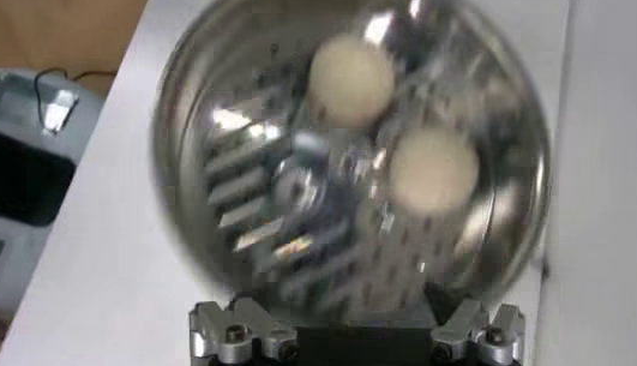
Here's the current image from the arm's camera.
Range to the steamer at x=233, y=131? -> Measured from the camera, the steamer at x=233, y=131 is 13.7 in away.
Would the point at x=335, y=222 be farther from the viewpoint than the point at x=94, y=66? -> Nope.
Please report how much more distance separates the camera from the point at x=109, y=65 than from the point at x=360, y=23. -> Subtracting the depth of the point at x=360, y=23 from that of the point at x=109, y=65 gives 34.0 in.
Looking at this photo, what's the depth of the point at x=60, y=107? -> The camera's distance to the point at x=60, y=107 comes out to 39.6 in.
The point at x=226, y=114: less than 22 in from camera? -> Yep.
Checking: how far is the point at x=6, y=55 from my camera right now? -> Relative to the camera, the point at x=6, y=55 sits at a depth of 47.4 in.
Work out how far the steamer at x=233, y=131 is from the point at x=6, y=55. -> The point at x=6, y=55 lies at a distance from the steamer at x=233, y=131 of about 49.2 in.
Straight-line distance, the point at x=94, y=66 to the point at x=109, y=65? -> In the real scene, the point at x=94, y=66 and the point at x=109, y=65 are separated by 1.7 in, point to point.
